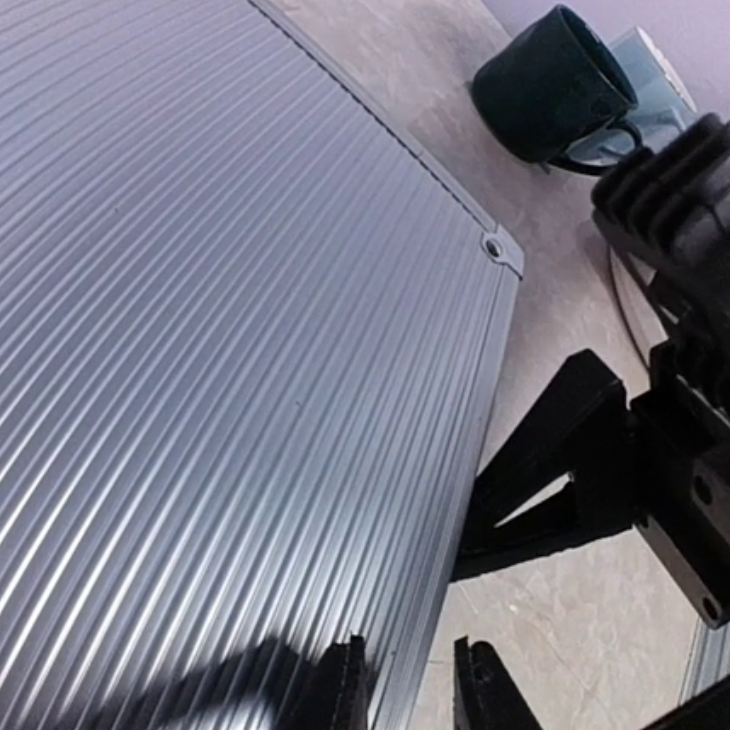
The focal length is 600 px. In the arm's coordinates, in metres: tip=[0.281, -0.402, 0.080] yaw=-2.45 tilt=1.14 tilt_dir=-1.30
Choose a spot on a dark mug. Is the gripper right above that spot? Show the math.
Dark mug: at (557, 87)
Spot straight below the gripper: (371, 667)
Error right in the image ≈ 0.142 m
Error up in the image ≈ 0.320 m
Image right, in the arm's axes = (cos(yaw), sin(yaw)) = (cos(-2.45), sin(-2.45)) = (-0.770, -0.638)
Image up, in the arm's axes = (-sin(yaw), cos(yaw)) = (0.638, -0.770)
Move = error right · image right + error up · image up = 0.142 · (-0.770, -0.638) + 0.320 · (0.638, -0.770) = (0.095, -0.337) m
Target = tip + move = (0.281, -0.402) + (0.095, -0.337) = (0.376, -0.739) m
Length of the move = √(0.095² + (-0.337)²) = 0.350 m
Lined up (within 0.02 m)? 0.350 ≥ 0.02, so no
